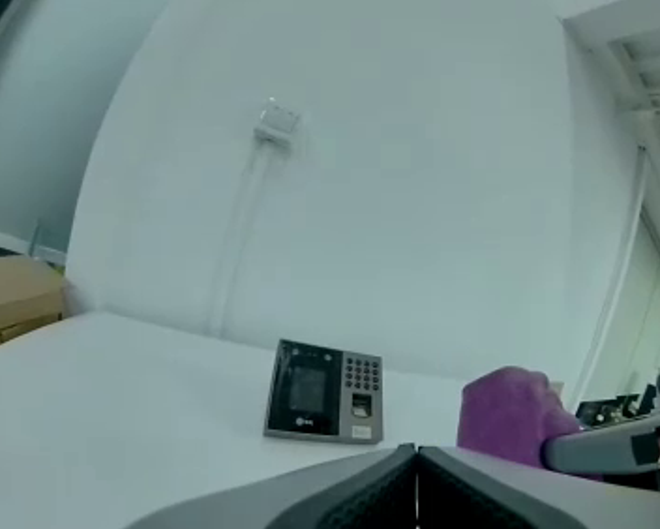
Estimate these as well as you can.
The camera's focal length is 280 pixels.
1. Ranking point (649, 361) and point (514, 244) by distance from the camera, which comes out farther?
point (649, 361)
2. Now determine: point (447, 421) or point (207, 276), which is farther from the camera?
point (207, 276)
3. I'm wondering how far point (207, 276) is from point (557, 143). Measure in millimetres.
1377 millimeters
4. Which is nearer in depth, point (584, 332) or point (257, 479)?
point (257, 479)
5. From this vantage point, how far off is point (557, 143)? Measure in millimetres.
945 millimeters
